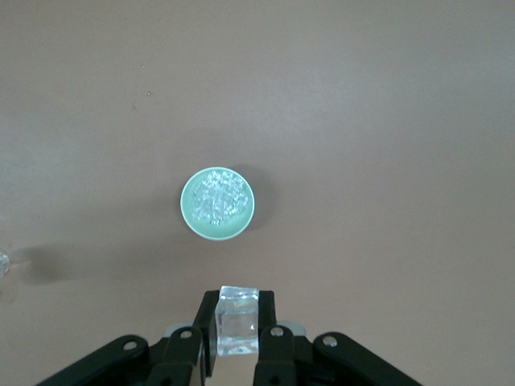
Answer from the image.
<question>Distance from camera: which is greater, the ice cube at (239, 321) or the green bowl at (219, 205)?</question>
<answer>The green bowl lies farther out.</answer>
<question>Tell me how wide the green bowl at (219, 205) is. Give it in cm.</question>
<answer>Something like 13.6 centimetres.</answer>
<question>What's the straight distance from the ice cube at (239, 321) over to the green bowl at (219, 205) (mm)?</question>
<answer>Just about 439 millimetres.</answer>
